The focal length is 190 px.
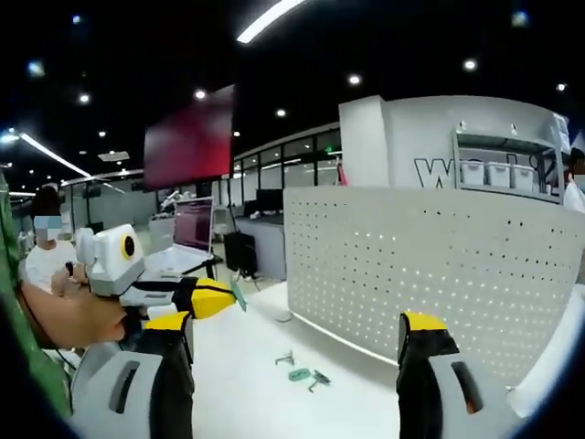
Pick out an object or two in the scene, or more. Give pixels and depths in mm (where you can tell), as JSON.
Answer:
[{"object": "table", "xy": [247, 402]}, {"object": "mounting plate", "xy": [438, 264], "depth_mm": 245}, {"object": "person", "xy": [44, 251]}]

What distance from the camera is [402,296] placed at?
0.30 metres

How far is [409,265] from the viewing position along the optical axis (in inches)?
11.19

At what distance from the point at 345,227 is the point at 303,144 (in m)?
4.24

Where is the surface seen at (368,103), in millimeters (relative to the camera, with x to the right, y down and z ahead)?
(1052, -1762, 2226)

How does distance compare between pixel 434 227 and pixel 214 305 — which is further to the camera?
pixel 434 227

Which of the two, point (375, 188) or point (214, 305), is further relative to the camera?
point (375, 188)

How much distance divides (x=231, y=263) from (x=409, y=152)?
3.05 metres

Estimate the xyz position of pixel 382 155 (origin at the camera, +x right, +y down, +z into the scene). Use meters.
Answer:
(1.157, -0.950, 2.265)

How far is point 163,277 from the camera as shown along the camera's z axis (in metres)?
0.19

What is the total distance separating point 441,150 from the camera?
1856 millimetres

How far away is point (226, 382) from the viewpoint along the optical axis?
279 mm

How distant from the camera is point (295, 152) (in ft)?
14.31

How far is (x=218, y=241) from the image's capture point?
436.4cm

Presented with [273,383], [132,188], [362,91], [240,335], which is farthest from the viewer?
[132,188]

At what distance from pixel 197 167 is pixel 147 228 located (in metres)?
5.68

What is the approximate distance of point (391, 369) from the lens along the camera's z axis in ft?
0.96

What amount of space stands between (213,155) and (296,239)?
1.334 feet
